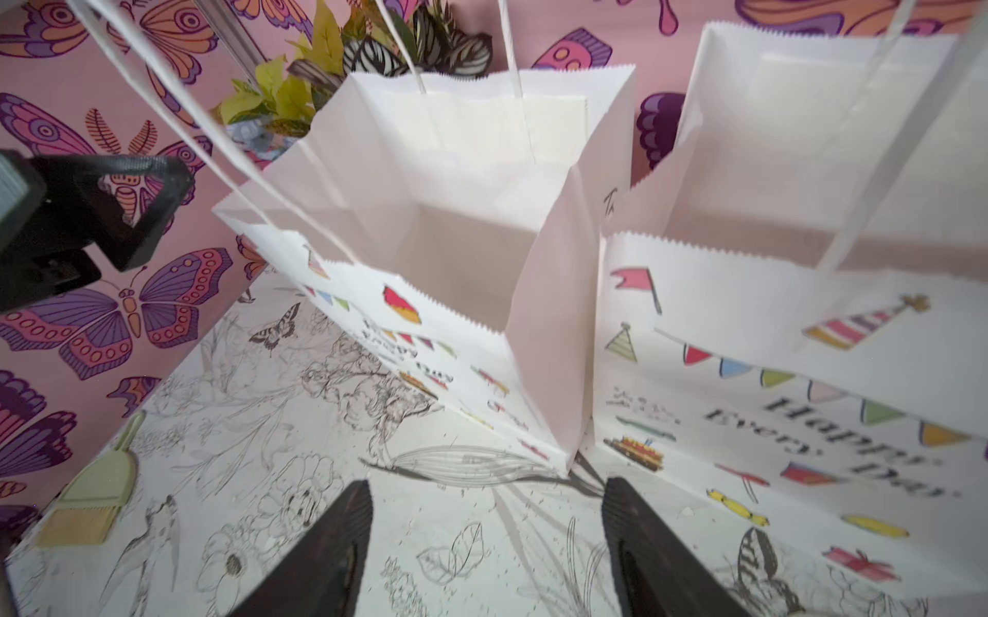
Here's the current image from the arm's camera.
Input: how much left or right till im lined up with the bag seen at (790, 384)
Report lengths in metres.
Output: Right by 0.119 metres.
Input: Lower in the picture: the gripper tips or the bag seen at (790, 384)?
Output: The gripper tips.
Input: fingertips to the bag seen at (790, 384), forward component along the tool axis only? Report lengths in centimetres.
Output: 4.7 centimetres.
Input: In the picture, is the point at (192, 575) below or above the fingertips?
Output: Below.
